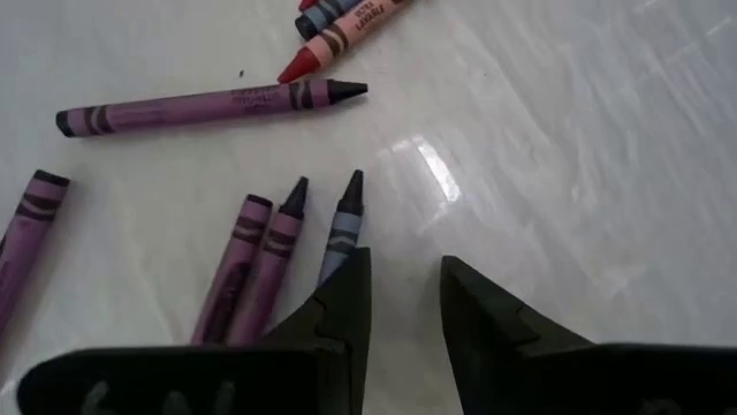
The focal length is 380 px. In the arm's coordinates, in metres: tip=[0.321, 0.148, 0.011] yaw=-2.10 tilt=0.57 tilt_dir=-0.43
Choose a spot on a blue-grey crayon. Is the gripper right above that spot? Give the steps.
Blue-grey crayon: pixel (339, 235)
Where the gripper would land: (408, 272)
Offset right in the picture ≈ -0.019 m
Offset up in the picture ≈ 0.009 m
Picture right, in the arm's axes = (cos(yaw), sin(yaw)) = (cos(-2.10), sin(-2.10)) = (-0.505, -0.863)
Picture up, in the arm's axes = (-sin(yaw), cos(yaw)) = (0.863, -0.505)
Move = offset right × picture right + offset up × picture up = -0.019 × (-0.505, -0.863) + 0.009 × (0.863, -0.505) = (0.017, 0.012) m
Goal = tip + move = (0.321, 0.148) + (0.017, 0.012) = (0.338, 0.160) m
Distance to move = √(0.017² + 0.012²) = 0.021 m
Lined up (within 0.02 m)? 0.021 ≥ 0.02, so no
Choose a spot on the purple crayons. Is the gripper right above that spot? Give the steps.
Purple crayons: pixel (259, 259)
Where the gripper would land: (408, 272)
Offset right in the picture ≈ -0.041 m
Offset up in the picture ≈ 0.003 m
Picture right, in the arm's axes = (cos(yaw), sin(yaw)) = (cos(-2.10), sin(-2.10)) = (-0.505, -0.863)
Picture up, in the arm's axes = (-sin(yaw), cos(yaw)) = (0.863, -0.505)
Move = offset right × picture right + offset up × picture up = -0.041 × (-0.505, -0.863) + 0.003 × (0.863, -0.505) = (0.023, 0.034) m
Goal = tip + move = (0.321, 0.148) + (0.023, 0.034) = (0.344, 0.182) m
Distance to move = √(0.023² + 0.034²) = 0.041 m
Lined up (within 0.02 m)? 0.041 ≥ 0.02, so no
